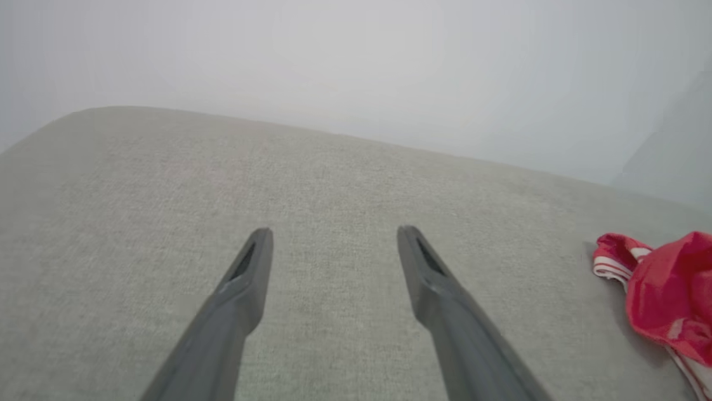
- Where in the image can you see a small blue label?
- The camera can't see the small blue label from here.
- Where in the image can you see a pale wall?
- (338, 46)
